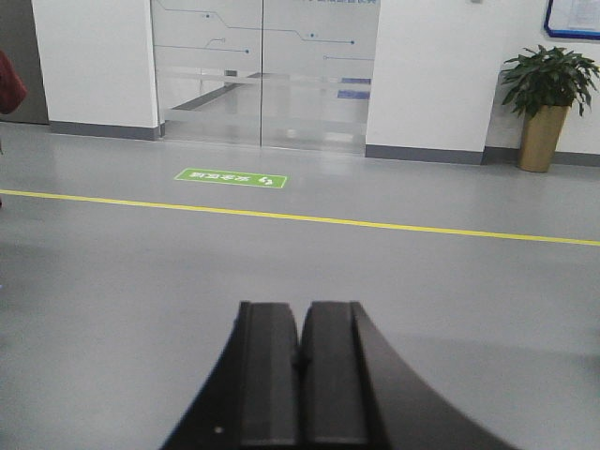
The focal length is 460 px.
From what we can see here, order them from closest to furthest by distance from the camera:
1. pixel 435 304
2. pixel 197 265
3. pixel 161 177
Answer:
pixel 435 304 → pixel 197 265 → pixel 161 177

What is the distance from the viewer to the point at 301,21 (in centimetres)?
370.2

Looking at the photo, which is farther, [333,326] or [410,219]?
[410,219]

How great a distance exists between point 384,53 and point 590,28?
1610 mm

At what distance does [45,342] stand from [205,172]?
1920 millimetres

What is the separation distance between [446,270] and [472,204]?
0.981 m

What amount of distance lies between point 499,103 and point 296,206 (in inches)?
85.03

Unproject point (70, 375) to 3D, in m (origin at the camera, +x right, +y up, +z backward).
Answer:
(-0.689, -0.499, -1.399)

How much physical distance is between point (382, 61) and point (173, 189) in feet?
6.436

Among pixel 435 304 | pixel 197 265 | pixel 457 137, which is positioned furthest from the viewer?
pixel 457 137

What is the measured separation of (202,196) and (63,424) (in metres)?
1.766

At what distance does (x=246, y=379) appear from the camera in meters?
0.101

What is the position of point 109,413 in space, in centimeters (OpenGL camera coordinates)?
(-52.1, -55.9, -127.1)

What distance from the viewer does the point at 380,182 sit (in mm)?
3311

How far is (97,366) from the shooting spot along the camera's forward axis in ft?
4.720

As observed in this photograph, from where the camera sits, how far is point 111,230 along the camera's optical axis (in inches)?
92.84

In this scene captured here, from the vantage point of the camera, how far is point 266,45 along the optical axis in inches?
149.45

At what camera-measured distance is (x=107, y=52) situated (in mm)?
3893

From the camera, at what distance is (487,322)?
174.8 centimetres

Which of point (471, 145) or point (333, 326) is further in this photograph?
point (471, 145)

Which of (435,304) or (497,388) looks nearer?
(497,388)

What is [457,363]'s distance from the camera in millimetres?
1527

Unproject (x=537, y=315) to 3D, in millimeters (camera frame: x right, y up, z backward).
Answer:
(924, -412, -1809)
